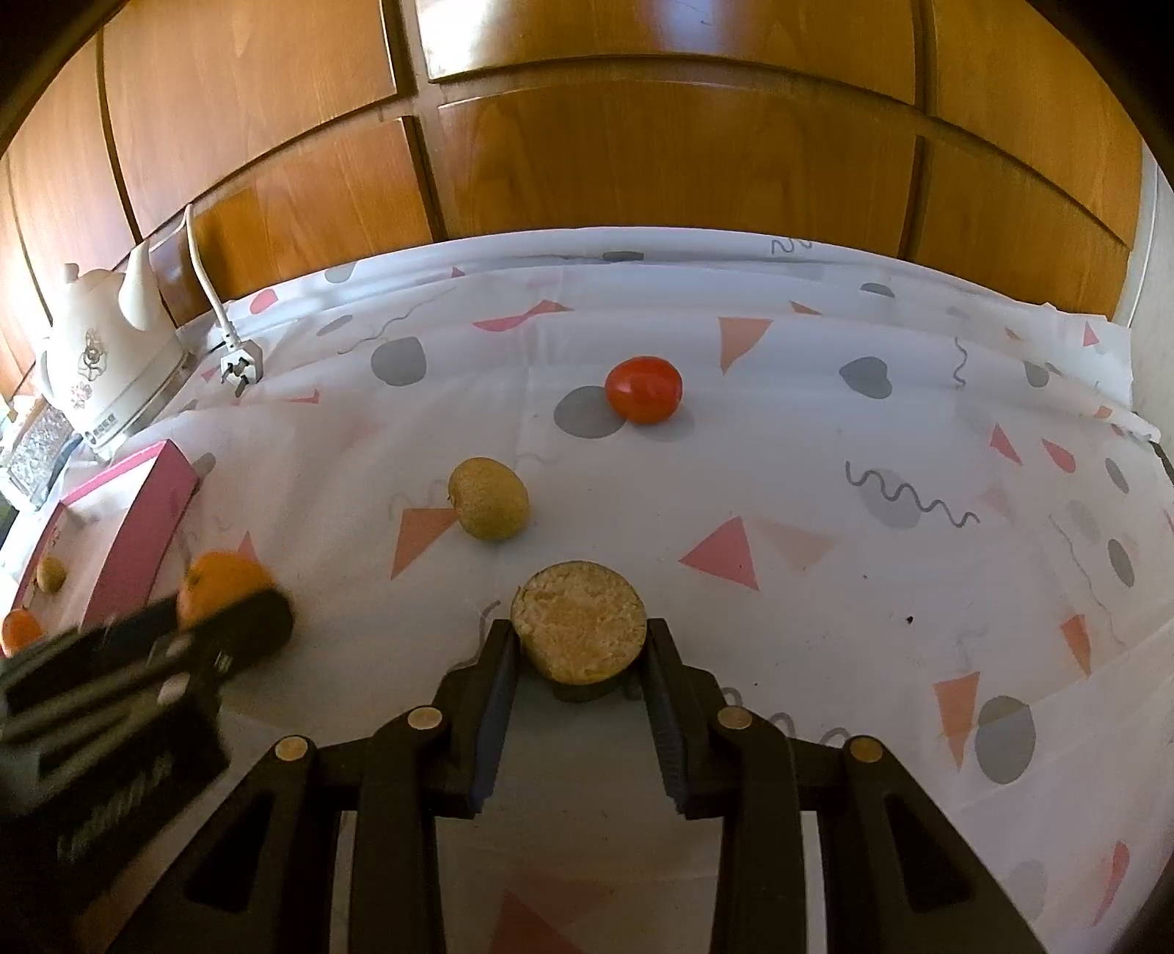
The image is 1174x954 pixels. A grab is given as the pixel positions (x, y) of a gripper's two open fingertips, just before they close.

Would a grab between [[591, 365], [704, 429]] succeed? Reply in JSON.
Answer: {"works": false, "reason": "blocked"}

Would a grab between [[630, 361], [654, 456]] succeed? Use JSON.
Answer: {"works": false, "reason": "blocked"}

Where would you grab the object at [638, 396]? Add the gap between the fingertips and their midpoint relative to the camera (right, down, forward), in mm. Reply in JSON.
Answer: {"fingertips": [[587, 409], [697, 394]], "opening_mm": 47, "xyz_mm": [27, -45, 181]}

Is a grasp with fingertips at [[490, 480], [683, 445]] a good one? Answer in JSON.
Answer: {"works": false, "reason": "finger_hits_object"}

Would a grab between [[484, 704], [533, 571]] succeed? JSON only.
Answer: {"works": false, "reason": "misses"}

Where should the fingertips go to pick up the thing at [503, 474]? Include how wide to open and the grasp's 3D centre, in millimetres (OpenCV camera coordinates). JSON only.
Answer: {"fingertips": [[409, 517], [580, 507]], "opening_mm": 60, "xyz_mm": [-29, 1, 149]}

